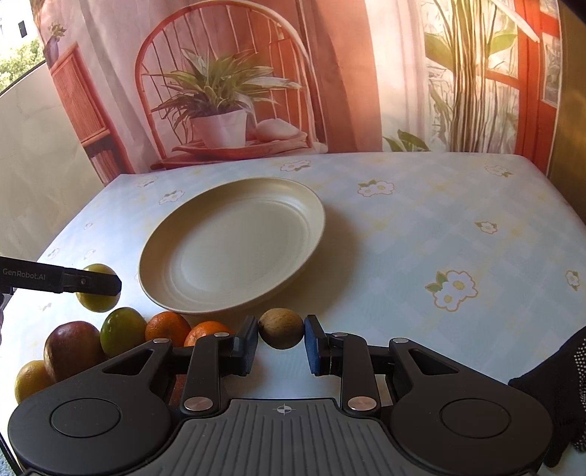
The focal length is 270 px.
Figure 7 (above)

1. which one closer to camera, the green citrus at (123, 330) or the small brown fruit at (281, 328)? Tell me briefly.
The small brown fruit is the nearer one.
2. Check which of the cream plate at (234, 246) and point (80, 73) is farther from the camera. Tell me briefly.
point (80, 73)
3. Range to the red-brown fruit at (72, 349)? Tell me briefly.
About 15.5 centimeters from the camera.
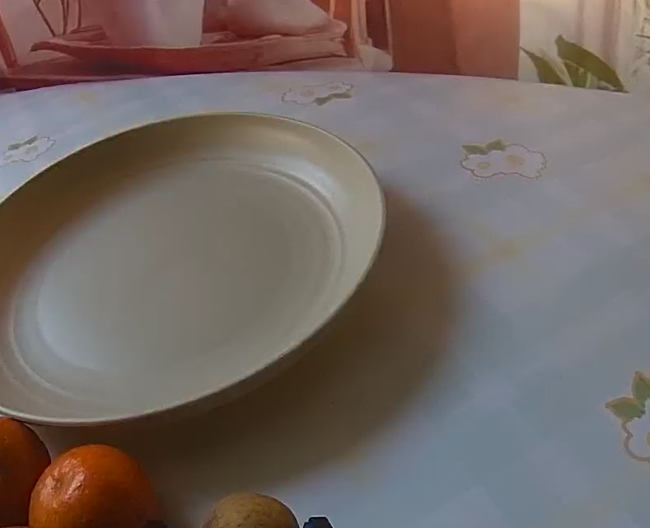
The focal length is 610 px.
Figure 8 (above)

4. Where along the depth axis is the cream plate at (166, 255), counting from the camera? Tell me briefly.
Depth: 26.6 centimeters.
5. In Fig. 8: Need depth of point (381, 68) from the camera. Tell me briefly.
I'd say 52.6 centimeters.
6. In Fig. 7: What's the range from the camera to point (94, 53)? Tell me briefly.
Approximately 43.2 centimeters.
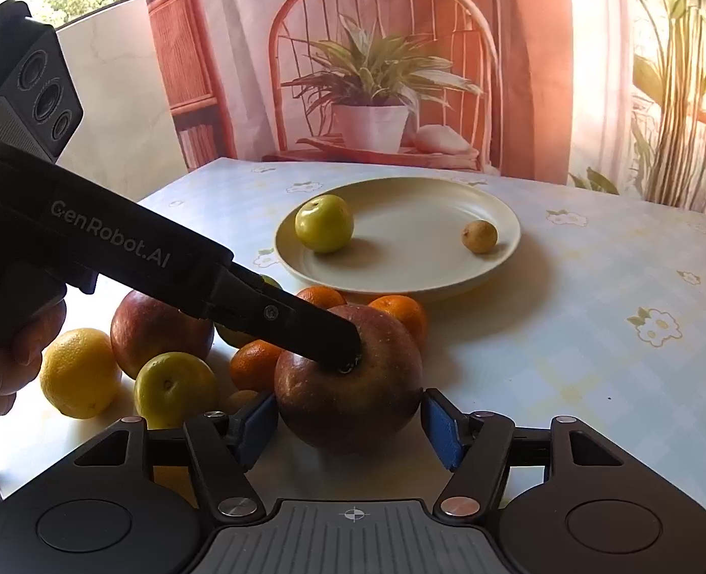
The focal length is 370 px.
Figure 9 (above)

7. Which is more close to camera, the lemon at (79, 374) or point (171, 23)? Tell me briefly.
The lemon at (79, 374) is nearer.
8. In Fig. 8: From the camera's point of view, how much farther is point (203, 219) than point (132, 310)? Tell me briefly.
Roughly 3.8 centimeters.
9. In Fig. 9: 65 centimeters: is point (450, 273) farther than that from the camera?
no
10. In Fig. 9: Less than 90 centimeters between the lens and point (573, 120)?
yes
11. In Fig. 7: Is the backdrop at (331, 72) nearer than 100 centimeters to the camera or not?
yes
